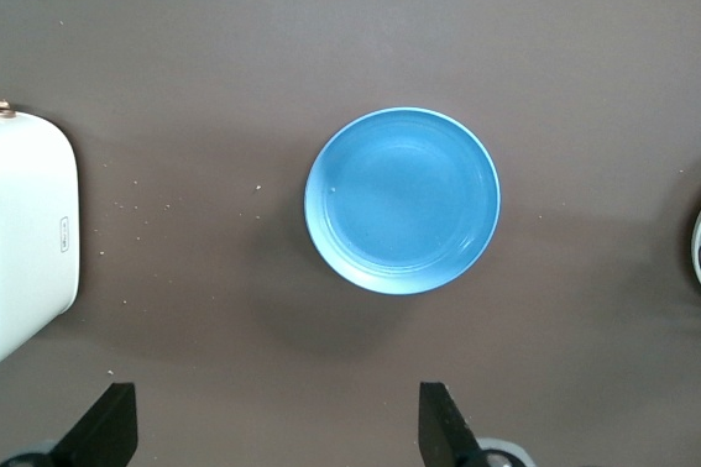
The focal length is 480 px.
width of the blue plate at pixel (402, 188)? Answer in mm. About 197 millimeters.
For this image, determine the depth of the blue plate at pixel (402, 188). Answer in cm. About 50.5 centimeters.
